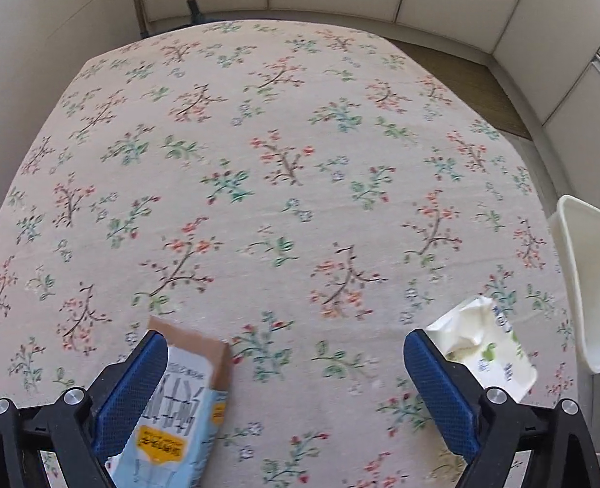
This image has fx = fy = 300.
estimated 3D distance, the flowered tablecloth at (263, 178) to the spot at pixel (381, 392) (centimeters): 18
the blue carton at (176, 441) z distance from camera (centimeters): 13
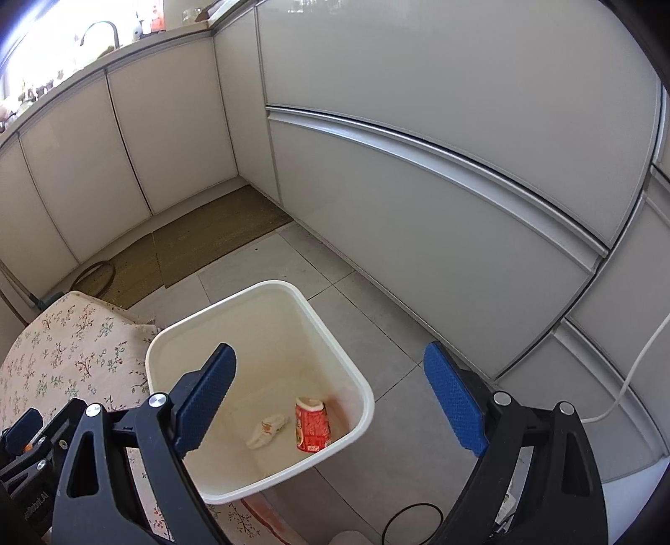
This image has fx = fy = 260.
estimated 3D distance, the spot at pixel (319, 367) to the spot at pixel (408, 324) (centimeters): 29
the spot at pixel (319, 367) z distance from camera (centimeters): 36
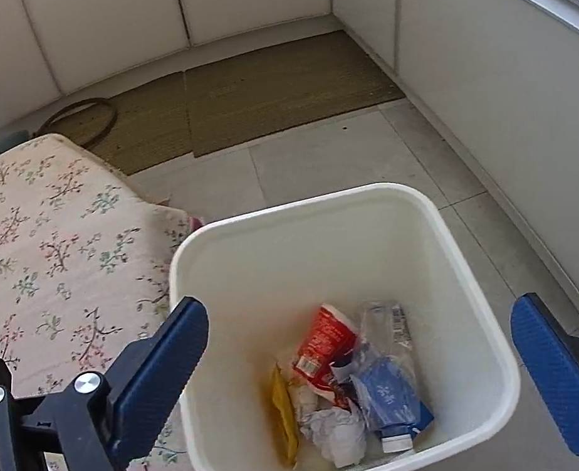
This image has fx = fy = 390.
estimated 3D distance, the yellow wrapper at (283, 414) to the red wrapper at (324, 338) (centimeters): 11
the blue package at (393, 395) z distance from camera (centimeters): 39
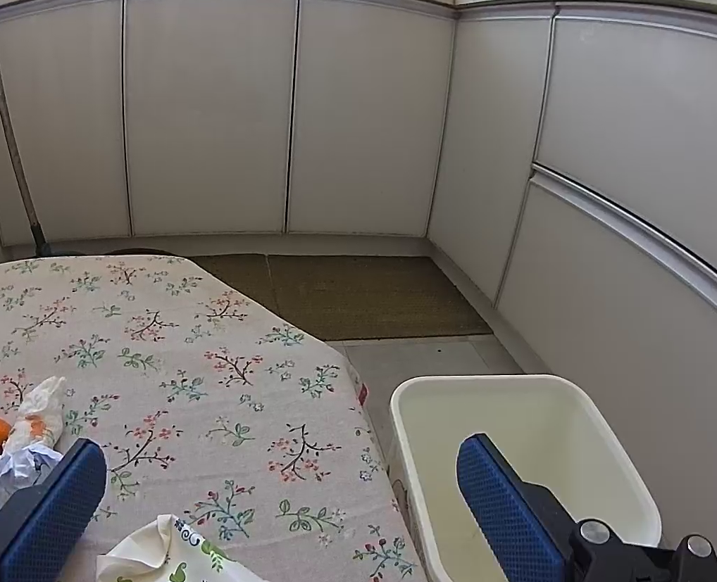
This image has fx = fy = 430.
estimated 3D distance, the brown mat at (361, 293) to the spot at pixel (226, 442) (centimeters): 78
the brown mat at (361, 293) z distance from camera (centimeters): 107
